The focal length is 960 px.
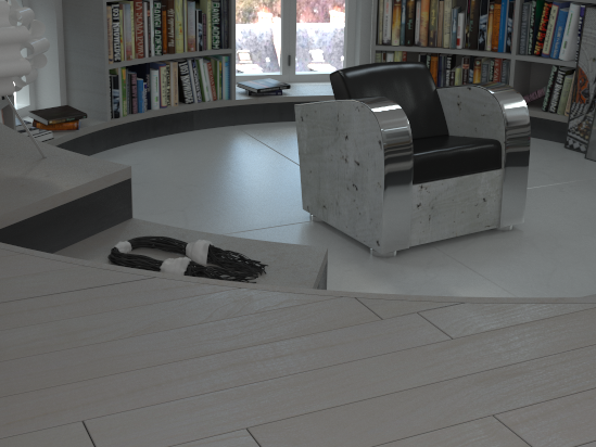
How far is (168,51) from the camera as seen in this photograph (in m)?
5.89

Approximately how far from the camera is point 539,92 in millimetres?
6045

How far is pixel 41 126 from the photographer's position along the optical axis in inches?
211

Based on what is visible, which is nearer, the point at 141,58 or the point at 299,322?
the point at 299,322

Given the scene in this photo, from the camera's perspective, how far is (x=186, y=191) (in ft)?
16.3

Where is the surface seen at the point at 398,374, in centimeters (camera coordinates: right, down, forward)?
(19, 28, 181)

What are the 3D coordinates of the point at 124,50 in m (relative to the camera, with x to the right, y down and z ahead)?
(-1.04, -1.03, 5.66)

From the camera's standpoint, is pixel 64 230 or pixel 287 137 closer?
pixel 64 230

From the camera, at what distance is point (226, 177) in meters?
5.21

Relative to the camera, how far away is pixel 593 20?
18.3 ft

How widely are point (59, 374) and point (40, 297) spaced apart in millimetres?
350

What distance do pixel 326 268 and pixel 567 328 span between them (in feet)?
3.22

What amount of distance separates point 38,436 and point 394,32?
5.03m

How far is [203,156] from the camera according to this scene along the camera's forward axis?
558 cm

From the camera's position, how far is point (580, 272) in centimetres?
407

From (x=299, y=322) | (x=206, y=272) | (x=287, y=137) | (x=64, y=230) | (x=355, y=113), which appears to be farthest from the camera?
(x=287, y=137)

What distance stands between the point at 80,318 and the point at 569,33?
14.8 feet

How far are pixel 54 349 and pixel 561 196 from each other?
12.0ft

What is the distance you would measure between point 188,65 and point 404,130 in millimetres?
2374

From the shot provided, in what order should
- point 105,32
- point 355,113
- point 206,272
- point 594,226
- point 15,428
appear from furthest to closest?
point 105,32, point 594,226, point 355,113, point 206,272, point 15,428

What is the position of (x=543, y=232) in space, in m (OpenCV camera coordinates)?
(1.13, 0.04, 4.50)

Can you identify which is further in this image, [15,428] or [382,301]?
[382,301]

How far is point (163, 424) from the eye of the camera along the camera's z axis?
163 cm
